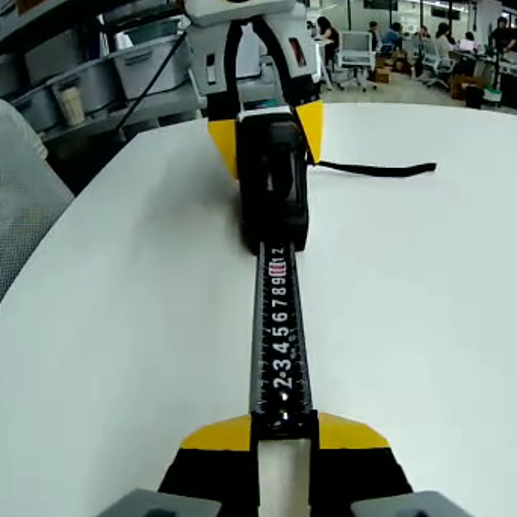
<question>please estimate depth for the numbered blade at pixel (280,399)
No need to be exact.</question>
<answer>I'd estimate 128 millimeters.</answer>
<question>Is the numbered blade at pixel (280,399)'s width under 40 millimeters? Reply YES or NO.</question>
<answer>YES</answer>
